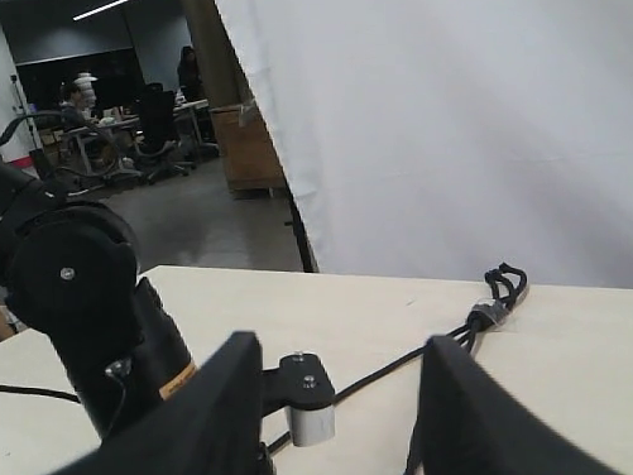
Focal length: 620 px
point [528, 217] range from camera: 972 millimeters
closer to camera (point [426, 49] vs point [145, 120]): Point [426, 49]
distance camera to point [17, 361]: 869 millimeters
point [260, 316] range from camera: 817 millimeters
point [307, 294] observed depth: 852 millimeters
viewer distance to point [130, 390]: 362 millimeters
